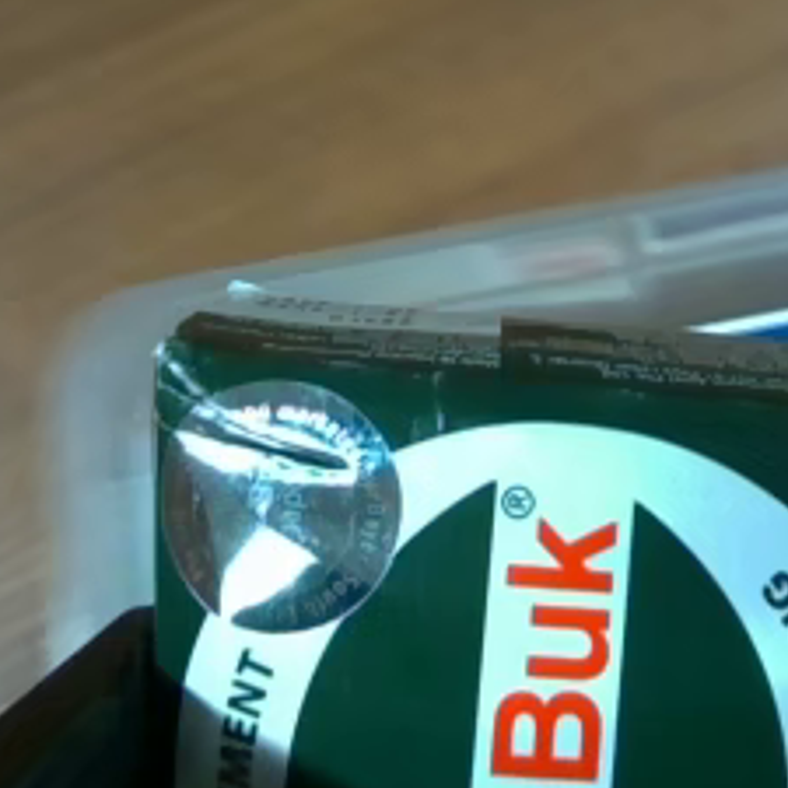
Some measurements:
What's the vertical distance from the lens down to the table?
312 millimeters
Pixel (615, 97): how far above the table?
0 millimeters
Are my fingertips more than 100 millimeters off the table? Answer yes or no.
Yes
